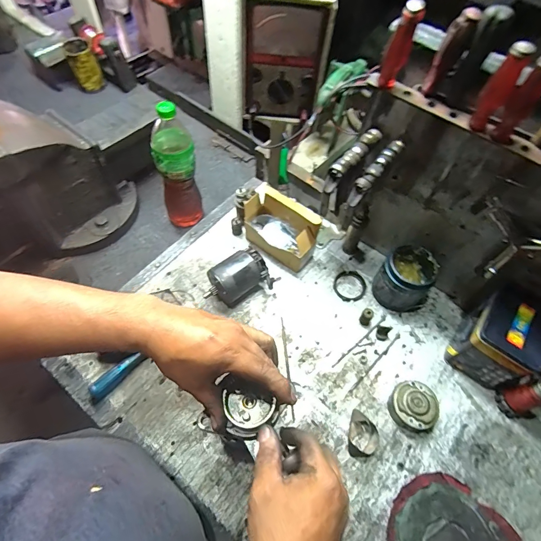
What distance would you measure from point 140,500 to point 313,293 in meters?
0.46

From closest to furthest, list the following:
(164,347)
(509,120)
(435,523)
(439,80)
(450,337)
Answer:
(164,347) → (509,120) → (439,80) → (435,523) → (450,337)

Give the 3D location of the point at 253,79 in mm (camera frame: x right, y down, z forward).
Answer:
(-26, -290, 532)

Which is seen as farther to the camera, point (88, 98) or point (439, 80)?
point (88, 98)

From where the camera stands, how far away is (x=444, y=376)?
0.61m

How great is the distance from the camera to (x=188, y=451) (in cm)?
53.8

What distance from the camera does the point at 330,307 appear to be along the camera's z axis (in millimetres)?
674

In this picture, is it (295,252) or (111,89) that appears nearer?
(295,252)

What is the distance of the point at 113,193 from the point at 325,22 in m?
0.53

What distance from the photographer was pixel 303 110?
0.57 metres

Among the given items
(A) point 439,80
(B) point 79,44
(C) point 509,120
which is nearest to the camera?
(C) point 509,120

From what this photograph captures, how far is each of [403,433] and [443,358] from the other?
15.6 centimetres

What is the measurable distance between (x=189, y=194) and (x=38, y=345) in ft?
1.45

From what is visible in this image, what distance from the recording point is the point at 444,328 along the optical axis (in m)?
0.66

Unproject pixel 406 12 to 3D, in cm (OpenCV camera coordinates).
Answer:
(14.6, -27.7, 37.5)

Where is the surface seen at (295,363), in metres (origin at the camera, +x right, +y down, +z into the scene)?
(0.045, 0.163, 0.613)

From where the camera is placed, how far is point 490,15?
35.5 centimetres

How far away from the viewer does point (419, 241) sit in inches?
25.49

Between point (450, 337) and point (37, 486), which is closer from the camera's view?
point (37, 486)

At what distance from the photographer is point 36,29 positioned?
1121 mm

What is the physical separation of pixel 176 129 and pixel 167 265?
0.26 m

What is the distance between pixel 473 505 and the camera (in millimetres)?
496

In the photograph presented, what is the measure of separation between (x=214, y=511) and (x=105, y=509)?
28.0 centimetres
